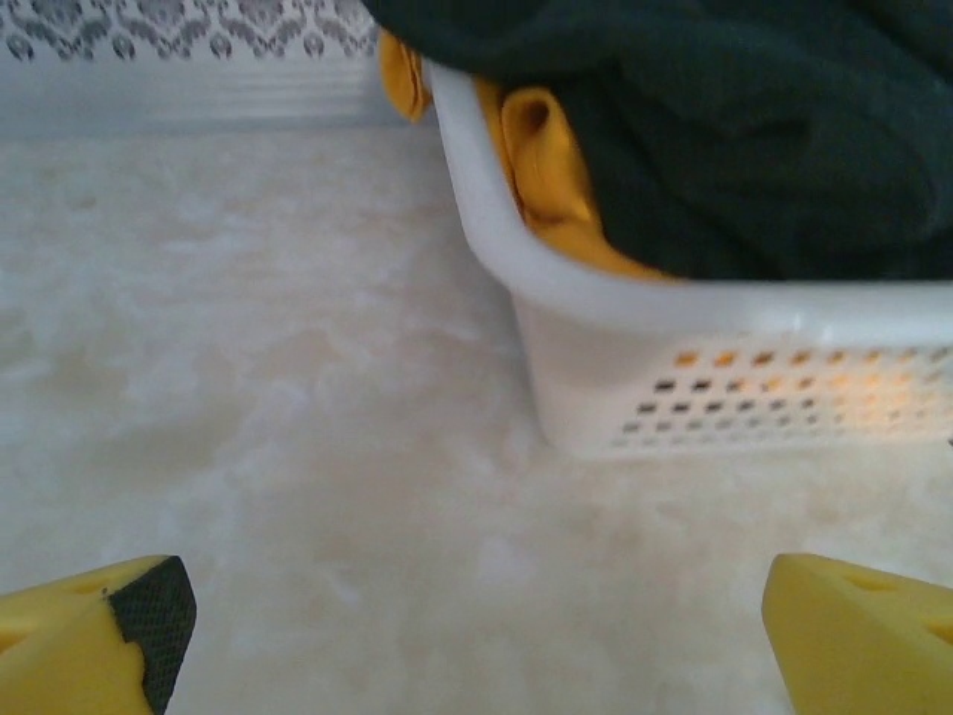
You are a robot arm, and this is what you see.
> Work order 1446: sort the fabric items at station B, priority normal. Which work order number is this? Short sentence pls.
The work order number is 1446.
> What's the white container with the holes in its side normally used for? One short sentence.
It's normally used for holding or carrying things such as laundry.
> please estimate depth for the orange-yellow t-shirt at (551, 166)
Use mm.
180
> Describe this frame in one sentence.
A white plastic basket holding dark and orange-yellow cloth sits on a beige mottled surface, with two yellow gripper fingers at the bottom edge.
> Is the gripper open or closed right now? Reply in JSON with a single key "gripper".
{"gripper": "open"}
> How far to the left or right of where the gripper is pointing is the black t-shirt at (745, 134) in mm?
right 62
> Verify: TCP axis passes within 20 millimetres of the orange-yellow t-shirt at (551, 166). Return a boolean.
false
